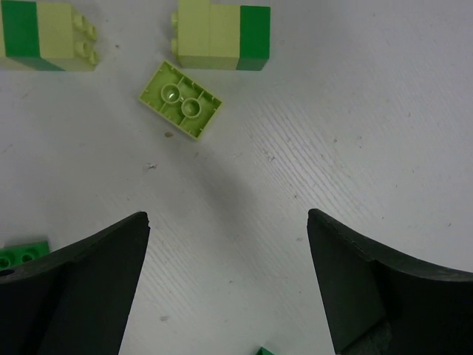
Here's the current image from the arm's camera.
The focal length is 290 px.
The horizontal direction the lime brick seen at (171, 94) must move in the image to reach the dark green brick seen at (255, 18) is right.
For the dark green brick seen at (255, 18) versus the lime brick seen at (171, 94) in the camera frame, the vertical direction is up.
